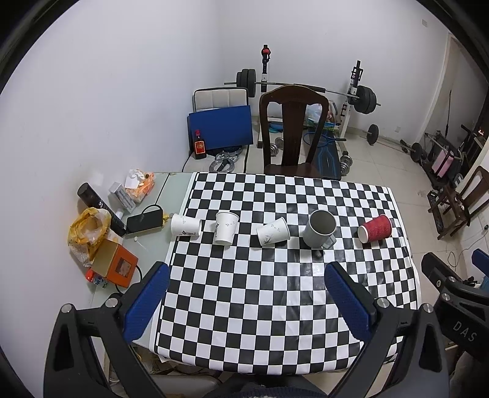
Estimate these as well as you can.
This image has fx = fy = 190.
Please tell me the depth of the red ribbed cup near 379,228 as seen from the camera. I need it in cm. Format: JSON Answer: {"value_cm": 49.2}
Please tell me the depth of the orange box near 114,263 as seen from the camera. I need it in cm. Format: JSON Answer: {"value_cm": 42.1}
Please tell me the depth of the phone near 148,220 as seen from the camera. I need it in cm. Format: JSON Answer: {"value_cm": 60.0}
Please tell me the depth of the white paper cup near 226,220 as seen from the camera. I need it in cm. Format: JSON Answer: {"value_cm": 54.3}
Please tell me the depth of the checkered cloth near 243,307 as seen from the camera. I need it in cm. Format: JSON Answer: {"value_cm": 45.4}
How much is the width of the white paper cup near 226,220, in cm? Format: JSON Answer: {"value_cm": 6.1}
